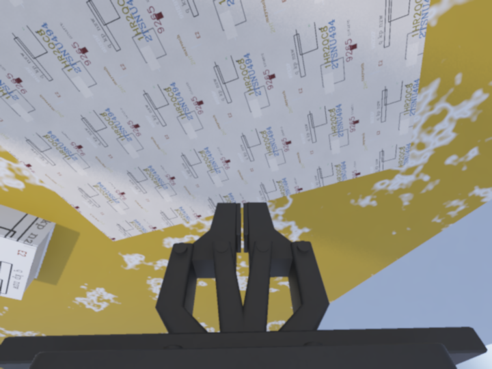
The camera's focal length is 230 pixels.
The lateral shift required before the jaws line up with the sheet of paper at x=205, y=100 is 24 mm to the left.
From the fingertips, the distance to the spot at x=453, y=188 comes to 221 mm.
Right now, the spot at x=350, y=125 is 115 mm from the gripper tips.
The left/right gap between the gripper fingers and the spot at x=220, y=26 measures 11 mm to the left.
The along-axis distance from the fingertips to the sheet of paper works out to 81 mm.
